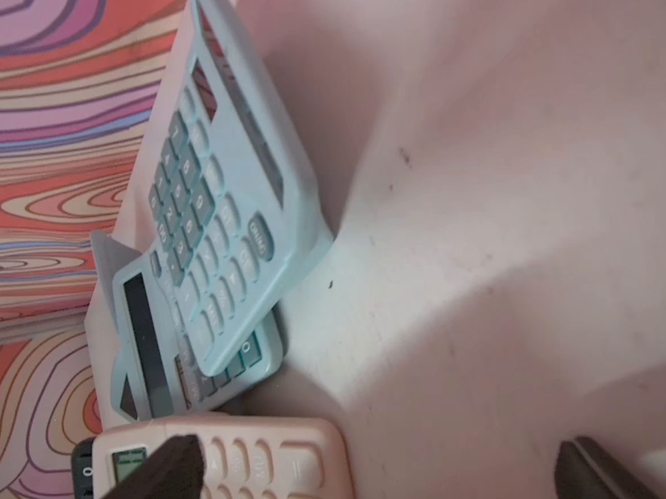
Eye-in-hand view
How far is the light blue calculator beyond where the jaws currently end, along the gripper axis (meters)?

0.084 m

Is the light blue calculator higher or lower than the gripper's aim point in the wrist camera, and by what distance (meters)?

0.017 m up

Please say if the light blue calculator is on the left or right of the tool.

left

